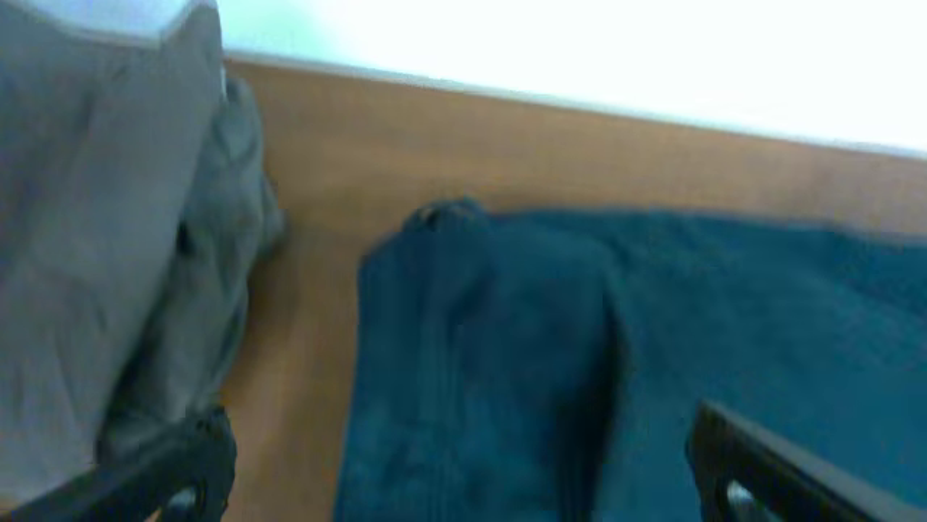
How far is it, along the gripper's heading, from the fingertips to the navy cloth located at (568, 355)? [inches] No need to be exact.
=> 5 inches ahead.
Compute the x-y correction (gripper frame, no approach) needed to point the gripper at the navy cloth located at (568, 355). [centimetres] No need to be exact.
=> The gripper should go 6 centimetres to the right and 8 centimetres down.
